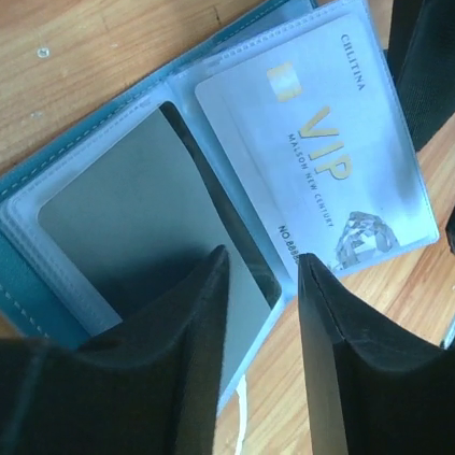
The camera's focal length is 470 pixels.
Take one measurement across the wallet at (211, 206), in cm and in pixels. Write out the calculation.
Actual span ≈ 9.6 cm
Endpoints: (128, 89), (283, 309)
Span in pixels = √((283 − 128)² + (309 − 89)²) = 269 px
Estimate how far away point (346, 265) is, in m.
0.16
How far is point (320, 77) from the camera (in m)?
0.14
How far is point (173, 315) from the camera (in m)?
0.09
